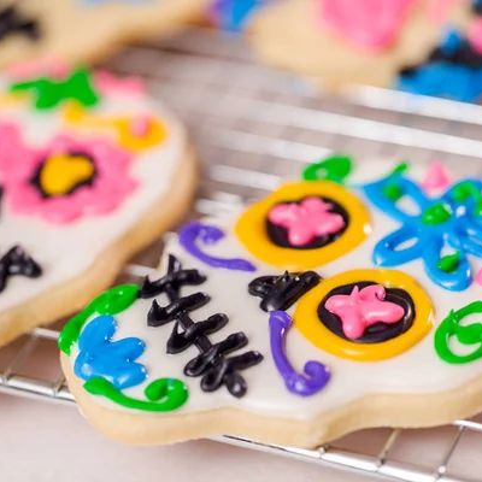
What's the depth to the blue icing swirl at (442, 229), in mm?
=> 327
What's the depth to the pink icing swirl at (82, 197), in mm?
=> 352
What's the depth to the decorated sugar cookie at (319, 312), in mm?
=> 311
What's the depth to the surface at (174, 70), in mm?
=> 421
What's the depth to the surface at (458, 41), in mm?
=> 386
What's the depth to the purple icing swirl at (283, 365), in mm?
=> 301
